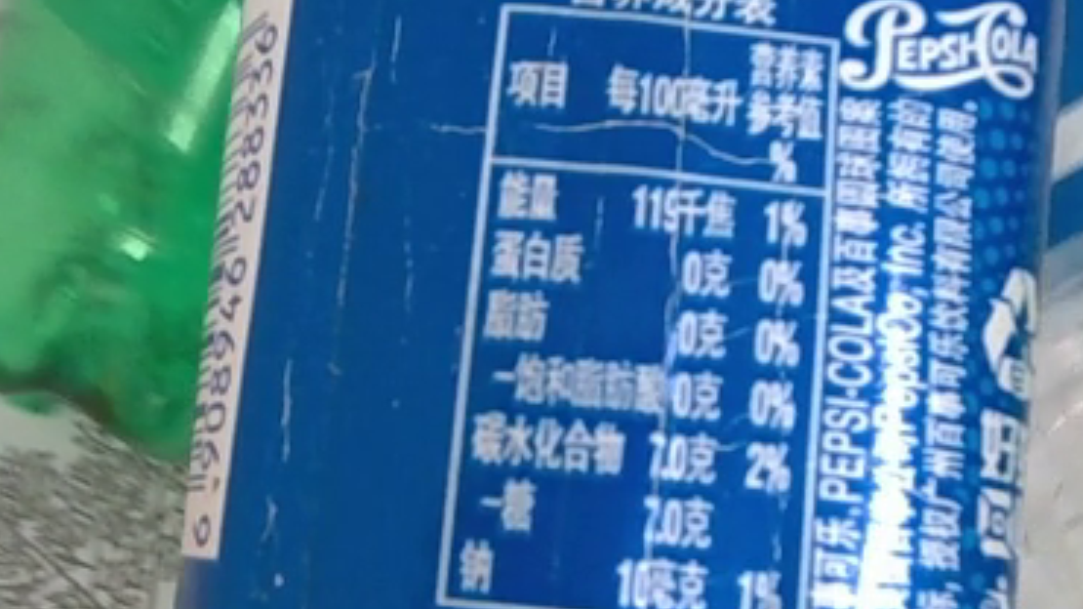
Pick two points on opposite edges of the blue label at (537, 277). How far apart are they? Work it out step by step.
Physical span ≈ 4.3 cm
Edges: (222, 246), (1031, 327)
Span in the image = sqrt((1031 - 222)^2 + (327 - 246)^2) = 813 px
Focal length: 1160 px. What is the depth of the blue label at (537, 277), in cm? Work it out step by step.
Distance = focal length * physical span / span in the image = 1160 * 4.3 / 813 = 6.1 cm
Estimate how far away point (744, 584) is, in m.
0.05
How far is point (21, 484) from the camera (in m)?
0.21
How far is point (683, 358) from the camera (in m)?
0.06
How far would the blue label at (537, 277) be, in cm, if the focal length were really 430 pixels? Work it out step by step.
Distance = focal length * physical span / span in the image = 430 * 4.3 / 813 = 2.3 cm
